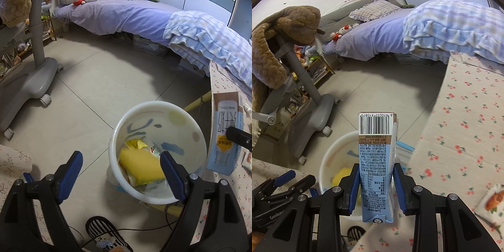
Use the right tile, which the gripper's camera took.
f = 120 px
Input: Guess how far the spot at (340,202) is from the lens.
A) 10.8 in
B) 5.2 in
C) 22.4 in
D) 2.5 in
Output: D)
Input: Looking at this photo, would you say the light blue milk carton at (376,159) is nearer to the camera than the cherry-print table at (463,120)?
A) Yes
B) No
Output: A)
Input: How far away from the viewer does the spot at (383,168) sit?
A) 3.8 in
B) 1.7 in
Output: A)
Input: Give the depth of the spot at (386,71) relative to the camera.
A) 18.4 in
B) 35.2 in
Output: B)
